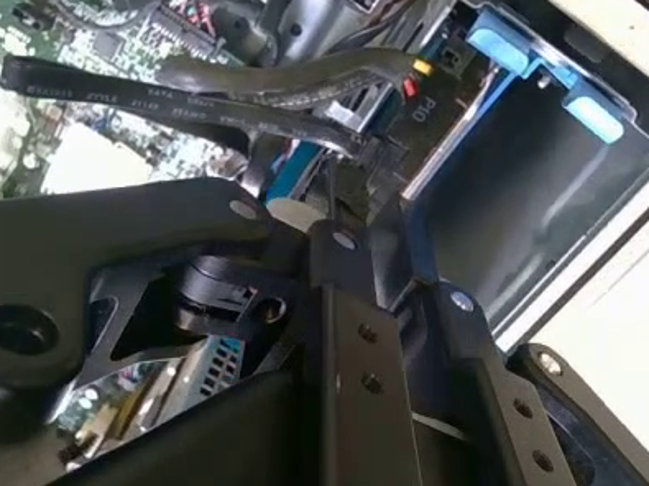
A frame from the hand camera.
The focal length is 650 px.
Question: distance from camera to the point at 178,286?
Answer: 10.8 cm

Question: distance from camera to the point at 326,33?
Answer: 31.1 cm

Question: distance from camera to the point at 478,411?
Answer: 9.1 cm

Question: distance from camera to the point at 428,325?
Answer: 11.4 cm

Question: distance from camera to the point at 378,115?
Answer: 18.5 cm

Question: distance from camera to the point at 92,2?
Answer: 30.3 cm

